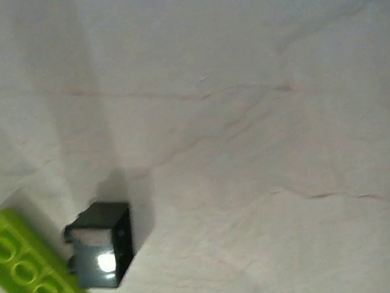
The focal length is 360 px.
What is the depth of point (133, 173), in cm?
17.8
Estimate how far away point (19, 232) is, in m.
0.18
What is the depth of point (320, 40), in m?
0.15
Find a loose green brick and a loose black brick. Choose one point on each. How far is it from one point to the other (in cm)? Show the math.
Loose green brick: pixel (23, 264), depth ≈ 18.4 cm
Loose black brick: pixel (100, 243), depth ≈ 15.6 cm
Offset in the image plane ≈ 5.0 cm
Depth offset = 18.4 - 15.6 = 2.8 cm
Straight-line distance = √(offset in the image plane² + depth offset²) = √(5.0² + 2.8²) = 5.7 cm
